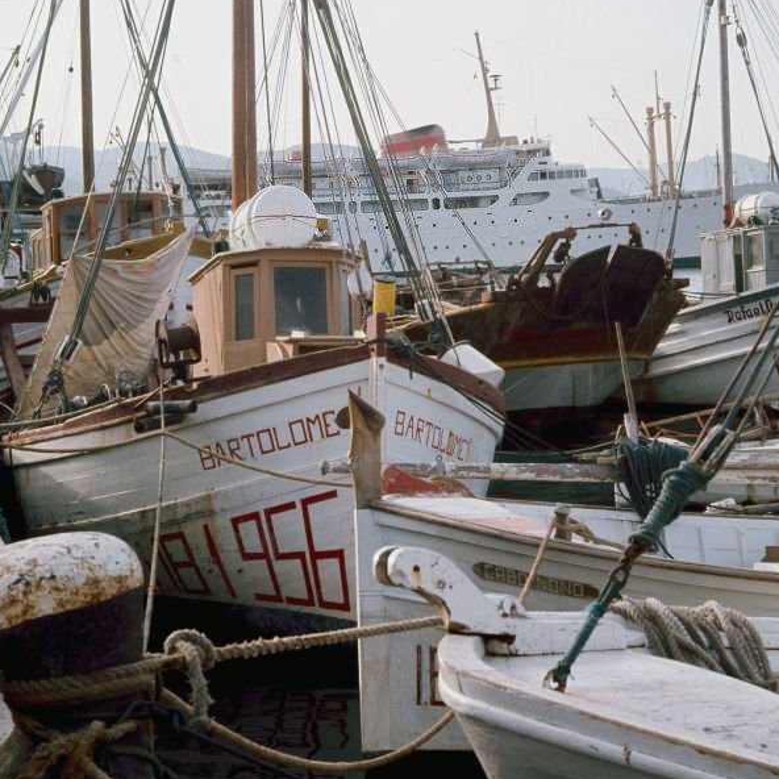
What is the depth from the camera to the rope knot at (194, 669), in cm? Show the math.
Opposite edges: (168, 635), (209, 719)
True size parallel to the image plane ≈ 30.7 cm
Apparent size = √((209 − 168)² + (719 − 635)²) = 93 px
Focal length ≈ 1290 px
Distance from the camera = focal length × true size / apparent size = 1290 × 30.7 / 93 = 425.8 cm
